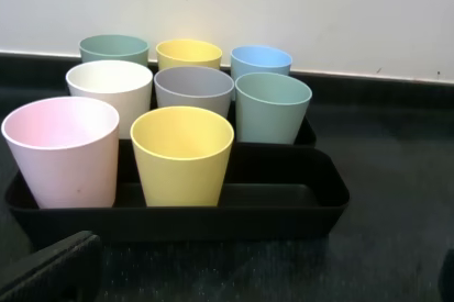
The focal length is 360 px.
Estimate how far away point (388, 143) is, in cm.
47.6
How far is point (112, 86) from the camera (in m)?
0.353
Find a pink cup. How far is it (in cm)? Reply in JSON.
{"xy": [61, 130], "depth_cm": 27.5}
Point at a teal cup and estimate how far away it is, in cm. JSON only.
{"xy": [258, 118], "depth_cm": 33.8}
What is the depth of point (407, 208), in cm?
36.1
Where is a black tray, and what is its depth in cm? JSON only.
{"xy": [268, 168], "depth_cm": 34.9}
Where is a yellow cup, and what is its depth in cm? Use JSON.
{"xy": [180, 134], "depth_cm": 29.8}
